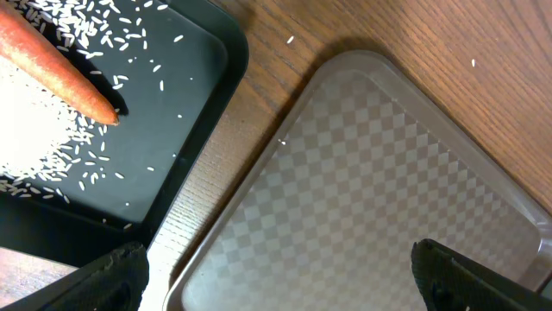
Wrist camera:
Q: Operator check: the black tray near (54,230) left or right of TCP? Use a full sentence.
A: To center on the black tray near (54,230), the arm must translate left.
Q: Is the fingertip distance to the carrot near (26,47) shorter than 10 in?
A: yep
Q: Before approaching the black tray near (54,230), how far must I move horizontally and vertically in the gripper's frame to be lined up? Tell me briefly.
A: Move 15.8 cm left and 6.1 cm down.
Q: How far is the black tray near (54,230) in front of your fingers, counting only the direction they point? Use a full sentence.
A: Along where the gripper points, the separation between its tips and the black tray near (54,230) is 8.2 cm.
